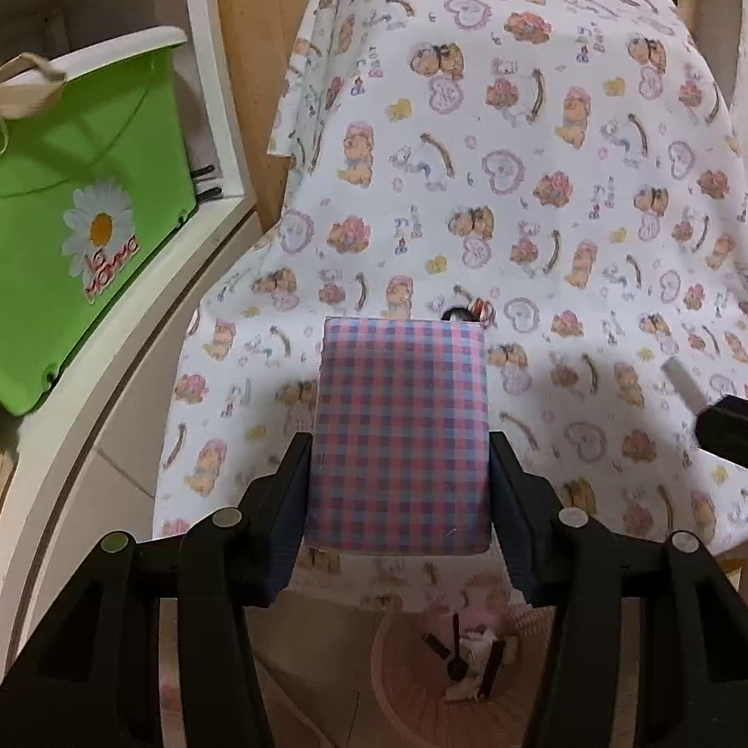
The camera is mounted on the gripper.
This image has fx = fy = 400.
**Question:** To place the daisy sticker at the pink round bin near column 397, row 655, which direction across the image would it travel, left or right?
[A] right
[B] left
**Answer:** A

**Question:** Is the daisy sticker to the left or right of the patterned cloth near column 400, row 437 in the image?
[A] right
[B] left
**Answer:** B

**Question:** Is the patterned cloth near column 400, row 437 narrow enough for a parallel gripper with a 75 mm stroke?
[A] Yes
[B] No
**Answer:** A

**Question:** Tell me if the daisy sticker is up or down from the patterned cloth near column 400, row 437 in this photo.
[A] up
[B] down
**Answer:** A

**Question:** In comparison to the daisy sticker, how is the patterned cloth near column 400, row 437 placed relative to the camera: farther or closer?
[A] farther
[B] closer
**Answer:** B

